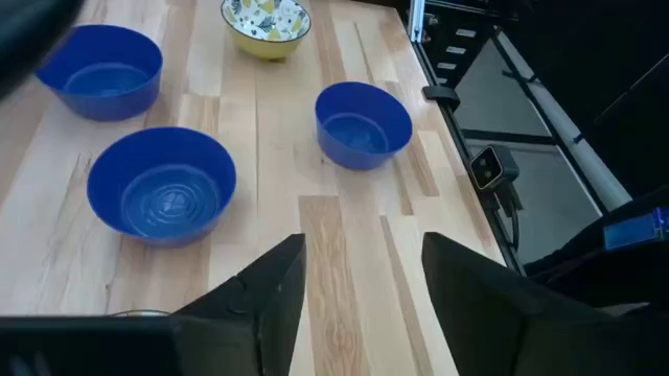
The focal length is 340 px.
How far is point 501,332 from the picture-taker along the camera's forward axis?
0.216ft

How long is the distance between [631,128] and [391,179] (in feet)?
7.244

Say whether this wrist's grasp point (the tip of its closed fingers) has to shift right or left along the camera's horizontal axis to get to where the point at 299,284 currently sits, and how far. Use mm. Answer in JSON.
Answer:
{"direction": "left", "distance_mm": 20}

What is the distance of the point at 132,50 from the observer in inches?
15.84

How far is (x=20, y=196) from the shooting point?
0.996ft

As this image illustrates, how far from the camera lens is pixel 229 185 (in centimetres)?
32.8

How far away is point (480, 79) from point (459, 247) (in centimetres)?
261.6

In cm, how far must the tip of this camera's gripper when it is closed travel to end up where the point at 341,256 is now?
24.2

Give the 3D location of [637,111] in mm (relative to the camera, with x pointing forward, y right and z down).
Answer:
(1865, 1674, -447)

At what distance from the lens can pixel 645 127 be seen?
1.827 m

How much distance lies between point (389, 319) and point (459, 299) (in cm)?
25.9

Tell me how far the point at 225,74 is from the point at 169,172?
0.593ft

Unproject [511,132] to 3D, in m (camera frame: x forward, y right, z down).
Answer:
(2.110, 1.097, -0.371)

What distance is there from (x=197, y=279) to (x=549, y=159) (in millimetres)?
2266

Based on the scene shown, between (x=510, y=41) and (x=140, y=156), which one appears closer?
(x=140, y=156)

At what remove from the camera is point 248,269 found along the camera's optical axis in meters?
0.078

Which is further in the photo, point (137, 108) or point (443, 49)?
point (443, 49)

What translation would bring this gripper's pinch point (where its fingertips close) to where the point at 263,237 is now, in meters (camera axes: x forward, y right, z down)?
(0.229, -0.083, 0.027)

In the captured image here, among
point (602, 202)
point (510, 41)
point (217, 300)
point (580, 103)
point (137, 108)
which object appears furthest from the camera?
point (510, 41)

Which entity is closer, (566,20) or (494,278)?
(494,278)

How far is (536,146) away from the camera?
6.831 ft

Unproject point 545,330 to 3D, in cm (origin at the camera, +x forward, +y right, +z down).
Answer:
(5.4, 3.4, 2.3)

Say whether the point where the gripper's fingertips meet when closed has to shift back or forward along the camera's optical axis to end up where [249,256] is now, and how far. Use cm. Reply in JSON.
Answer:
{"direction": "forward", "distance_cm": 21.4}

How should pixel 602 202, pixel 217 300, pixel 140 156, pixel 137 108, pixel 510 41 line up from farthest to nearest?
pixel 510 41
pixel 602 202
pixel 137 108
pixel 140 156
pixel 217 300

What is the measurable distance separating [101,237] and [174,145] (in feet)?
0.348

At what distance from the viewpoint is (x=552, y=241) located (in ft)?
5.463

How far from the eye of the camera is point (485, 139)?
1.992m
